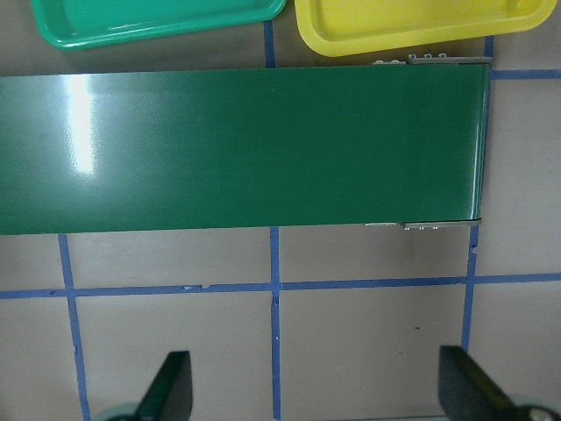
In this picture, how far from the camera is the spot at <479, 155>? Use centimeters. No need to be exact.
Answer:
I'd say 40 cm.
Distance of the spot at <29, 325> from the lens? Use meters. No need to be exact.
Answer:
Roughly 0.50 m from the viewpoint.
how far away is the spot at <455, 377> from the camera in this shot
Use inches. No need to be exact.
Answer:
That's 5 in.
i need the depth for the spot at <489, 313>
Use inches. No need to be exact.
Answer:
Its depth is about 20 in.
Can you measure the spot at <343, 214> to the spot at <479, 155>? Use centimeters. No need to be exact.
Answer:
The distance is about 14 cm.
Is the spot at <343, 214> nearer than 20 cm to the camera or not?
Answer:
No.
